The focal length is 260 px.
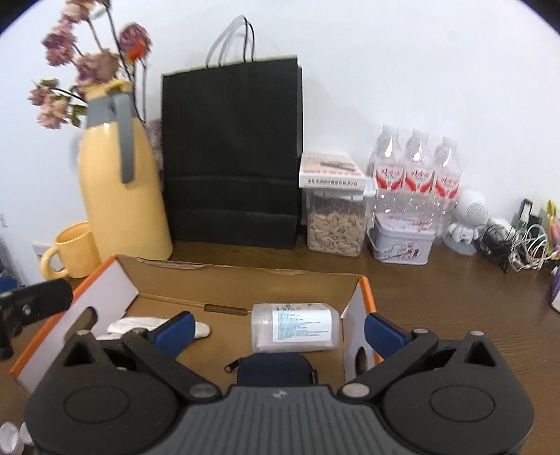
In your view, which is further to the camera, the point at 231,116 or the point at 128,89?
the point at 231,116

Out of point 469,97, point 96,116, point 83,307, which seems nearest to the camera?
point 83,307

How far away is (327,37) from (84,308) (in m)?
0.588

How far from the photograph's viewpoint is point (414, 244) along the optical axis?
0.407 metres

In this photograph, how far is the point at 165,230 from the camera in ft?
1.381

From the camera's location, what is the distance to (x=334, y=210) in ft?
1.345

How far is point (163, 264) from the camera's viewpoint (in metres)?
0.307

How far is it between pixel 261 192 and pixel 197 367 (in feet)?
0.961

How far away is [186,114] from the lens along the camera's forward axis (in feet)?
1.276

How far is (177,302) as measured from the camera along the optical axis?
33.4cm

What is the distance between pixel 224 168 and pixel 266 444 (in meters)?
0.437

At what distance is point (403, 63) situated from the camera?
0.361 metres

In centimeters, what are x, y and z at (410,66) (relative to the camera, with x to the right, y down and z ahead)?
(25.0, -36.0, 36.0)

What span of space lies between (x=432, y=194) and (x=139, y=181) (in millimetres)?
512

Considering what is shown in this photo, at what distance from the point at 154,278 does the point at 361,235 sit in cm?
32.6

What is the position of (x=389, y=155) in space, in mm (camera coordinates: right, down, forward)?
(202, -181, 434)

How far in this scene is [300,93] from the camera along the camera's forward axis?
0.365 m

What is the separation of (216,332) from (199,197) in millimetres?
265

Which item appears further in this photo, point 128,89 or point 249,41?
point 249,41

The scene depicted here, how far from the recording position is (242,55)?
15.85 inches

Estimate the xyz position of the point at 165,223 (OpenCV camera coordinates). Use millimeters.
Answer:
(-202, -51, 422)

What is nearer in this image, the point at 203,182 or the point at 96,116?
the point at 96,116

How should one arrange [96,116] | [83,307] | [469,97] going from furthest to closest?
[469,97]
[96,116]
[83,307]
